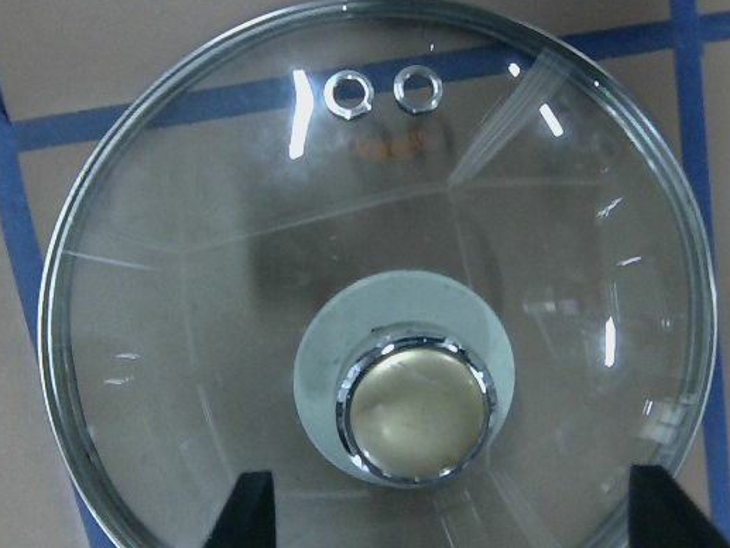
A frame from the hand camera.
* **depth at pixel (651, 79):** 23.6 cm
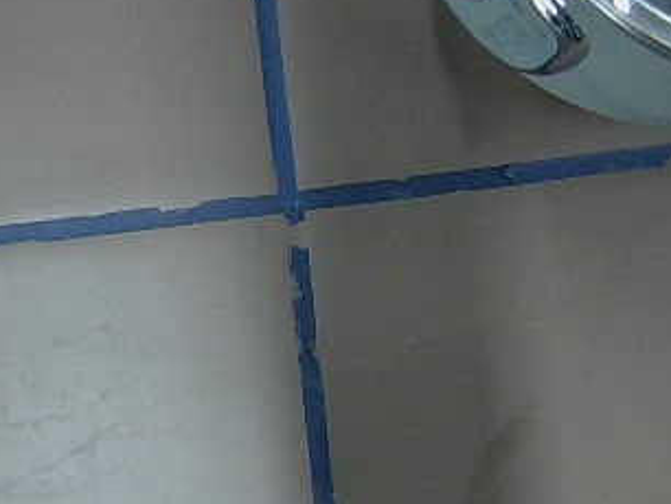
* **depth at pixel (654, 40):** 36.0 cm
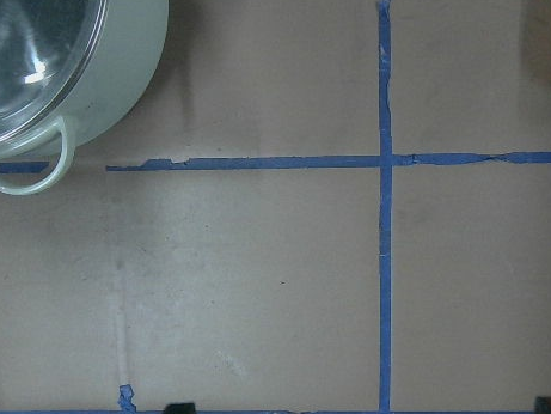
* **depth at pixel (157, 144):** 49.8 cm
